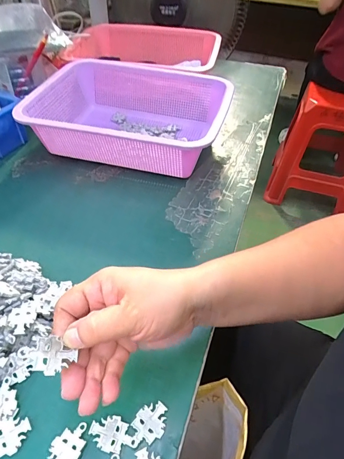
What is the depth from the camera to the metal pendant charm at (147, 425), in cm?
27.2
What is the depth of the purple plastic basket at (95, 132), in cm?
53.5
